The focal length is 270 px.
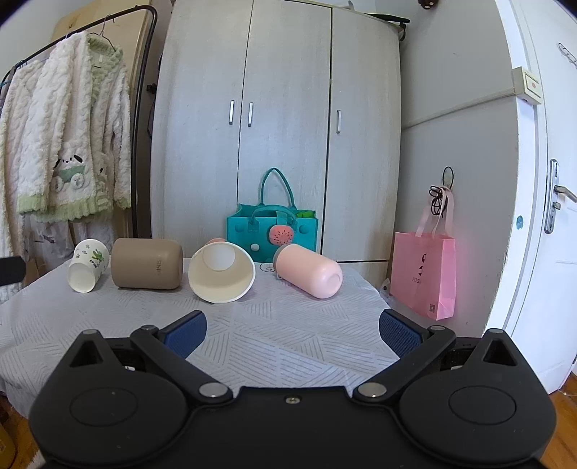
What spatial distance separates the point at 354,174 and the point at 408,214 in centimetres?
28.3

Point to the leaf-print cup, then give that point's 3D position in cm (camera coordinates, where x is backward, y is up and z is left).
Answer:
(88, 265), at (-30.7, -2.0, 29.1)

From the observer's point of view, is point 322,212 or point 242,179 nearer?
point 242,179

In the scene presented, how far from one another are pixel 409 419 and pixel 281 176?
945 millimetres

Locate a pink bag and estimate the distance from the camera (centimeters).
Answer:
(423,274), 79.9 centimeters

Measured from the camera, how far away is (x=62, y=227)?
898 millimetres

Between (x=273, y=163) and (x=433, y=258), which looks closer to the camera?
(x=433, y=258)

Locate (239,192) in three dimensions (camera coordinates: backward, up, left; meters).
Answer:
(-0.969, 0.218, 0.187)

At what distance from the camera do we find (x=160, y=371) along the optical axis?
0.205ft

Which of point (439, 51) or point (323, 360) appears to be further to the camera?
point (439, 51)

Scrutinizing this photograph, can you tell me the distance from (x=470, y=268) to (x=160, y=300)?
0.78m

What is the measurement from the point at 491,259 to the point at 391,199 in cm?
59.0

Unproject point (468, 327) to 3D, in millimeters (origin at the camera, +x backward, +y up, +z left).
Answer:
(-639, -223, -520)

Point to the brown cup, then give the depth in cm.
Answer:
(147, 263), 32.5 cm

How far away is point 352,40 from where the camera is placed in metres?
0.87

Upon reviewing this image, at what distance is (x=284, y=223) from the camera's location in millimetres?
828

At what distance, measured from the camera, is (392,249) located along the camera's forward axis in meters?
1.16

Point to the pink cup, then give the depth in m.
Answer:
(308, 271), 0.375 m

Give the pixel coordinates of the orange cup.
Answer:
(216,240)

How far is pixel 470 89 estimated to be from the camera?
1.940 feet

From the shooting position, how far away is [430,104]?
2.727 ft

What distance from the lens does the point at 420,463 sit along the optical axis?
0.110 ft
